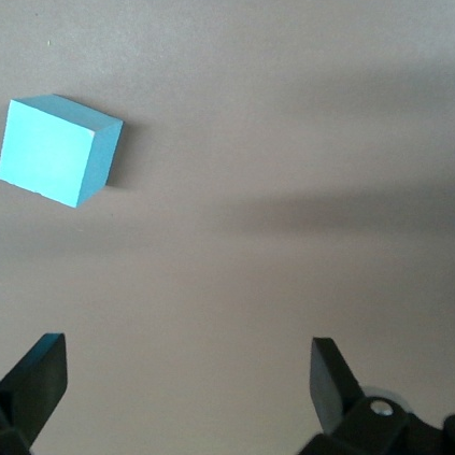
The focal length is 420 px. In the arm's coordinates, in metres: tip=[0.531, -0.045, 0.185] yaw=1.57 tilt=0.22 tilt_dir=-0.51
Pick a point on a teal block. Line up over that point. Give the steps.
Teal block: pixel (59, 142)
Going straight down, the gripper lands at: (227, 211)
Offset right in the image ≈ -0.109 m
Offset up in the image ≈ 0.067 m
Image right, in the arm's axes = (cos(yaw), sin(yaw)) = (cos(1.57), sin(1.57)) = (0.001, 1.000)
Image up, in the arm's axes = (-sin(yaw), cos(yaw)) = (-1.000, 0.001)
Move = offset right × image right + offset up × image up = -0.109 × (0.001, 1.000) + 0.067 × (-1.000, 0.001) = (-0.067, -0.109) m
New position = tip + move = (0.531, -0.045) + (-0.067, -0.109) = (0.464, -0.154) m
Distance to move = √((-0.067)² + (-0.109)²) = 0.128 m
Lined up before the move (within 0.02 m)? 0.128 ≥ 0.02, so no
